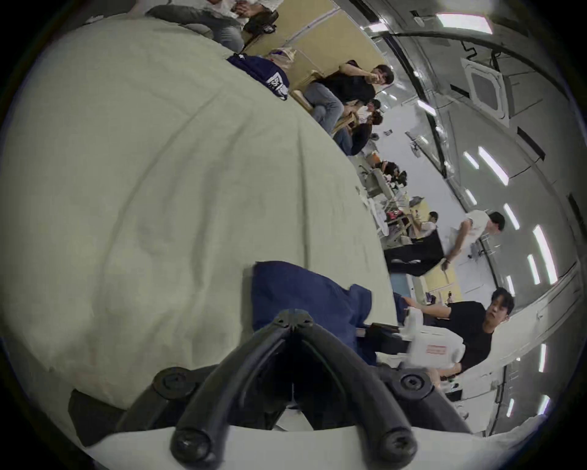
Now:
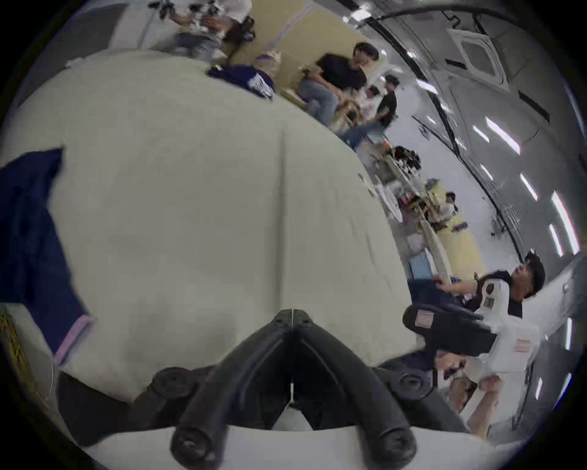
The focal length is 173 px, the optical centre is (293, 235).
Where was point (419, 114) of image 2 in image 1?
[413, 132]
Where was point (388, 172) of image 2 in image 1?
[375, 185]
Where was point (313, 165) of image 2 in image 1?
[325, 175]
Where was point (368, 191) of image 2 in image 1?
[363, 203]
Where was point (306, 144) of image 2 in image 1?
[318, 153]
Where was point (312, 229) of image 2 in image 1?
[327, 238]
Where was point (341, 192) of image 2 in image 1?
[345, 204]
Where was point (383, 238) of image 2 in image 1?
[374, 250]
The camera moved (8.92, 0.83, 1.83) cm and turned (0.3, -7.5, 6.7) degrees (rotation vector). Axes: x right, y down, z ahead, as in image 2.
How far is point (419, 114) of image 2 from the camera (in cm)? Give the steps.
In image 1: (413, 132)
Lens distortion: too large to triangulate
Estimated depth ≈ 514.5 cm
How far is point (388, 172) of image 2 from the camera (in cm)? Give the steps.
In image 1: (375, 185)
Lens distortion: too large to triangulate
Estimated depth ≈ 362.9 cm
